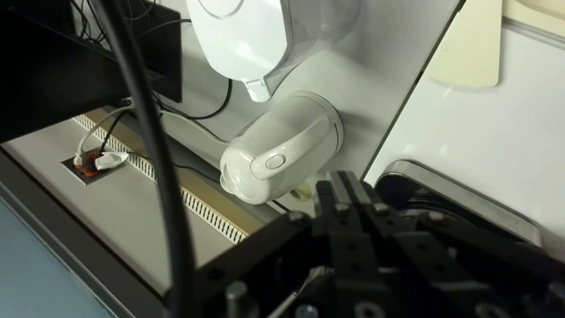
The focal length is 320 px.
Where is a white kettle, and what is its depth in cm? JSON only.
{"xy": [288, 157], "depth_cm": 48.1}
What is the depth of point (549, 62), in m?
0.346
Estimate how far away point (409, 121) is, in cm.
45.0
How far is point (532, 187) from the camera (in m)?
0.393
